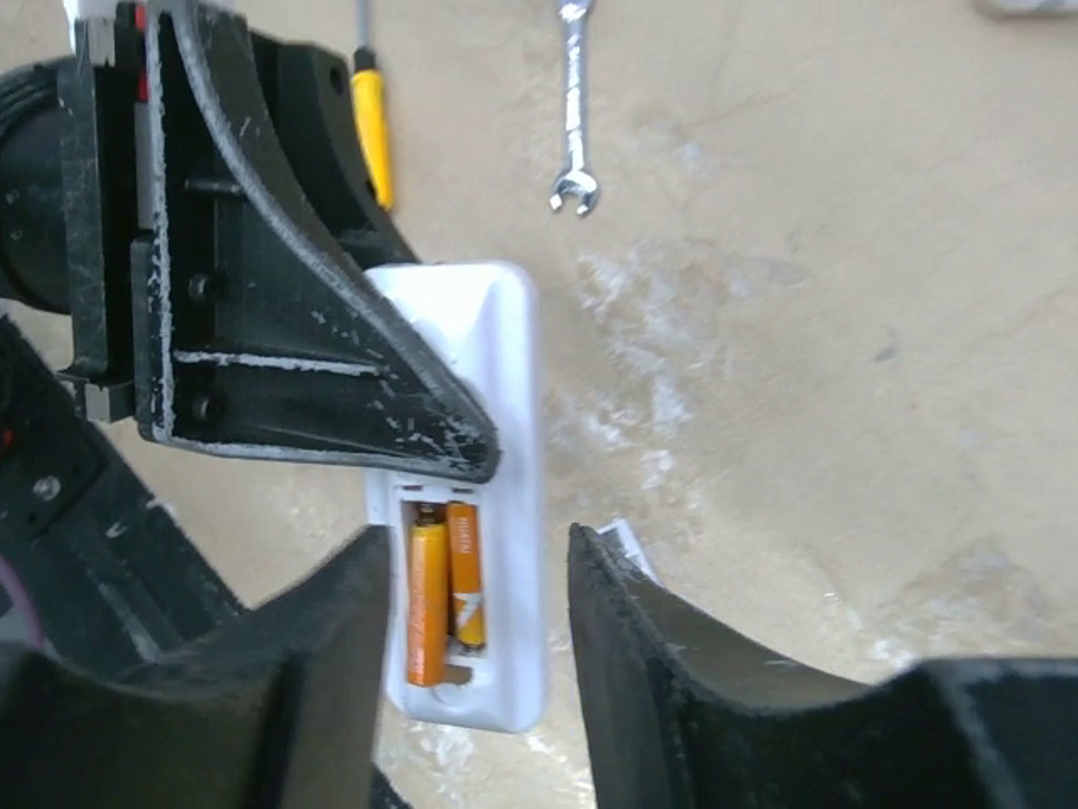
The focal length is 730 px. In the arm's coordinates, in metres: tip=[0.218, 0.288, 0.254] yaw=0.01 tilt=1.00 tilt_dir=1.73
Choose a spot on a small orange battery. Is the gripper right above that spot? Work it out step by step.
Small orange battery: at (462, 518)
Spot straight below the gripper: (516, 542)
Error right in the image ≈ -0.013 m
Error up in the image ≈ 0.006 m
Image right, in the arm's axes = (cos(yaw), sin(yaw)) = (cos(0.01), sin(0.01)) = (1.000, 0.010)
Image up, in the arm's axes = (-sin(yaw), cos(yaw)) = (-0.010, 1.000)
Move = error right × image right + error up × image up = -0.013 × (1.000, 0.010) + 0.006 × (-0.010, 1.000) = (-0.013, 0.006) m
Goal = tip + move = (0.218, 0.288) + (-0.013, 0.006) = (0.205, 0.294) m
Length of the move = √((-0.013)² + 0.006²) = 0.014 m
Lined up (within 0.02 m)? 0.014 < 0.02, so yes
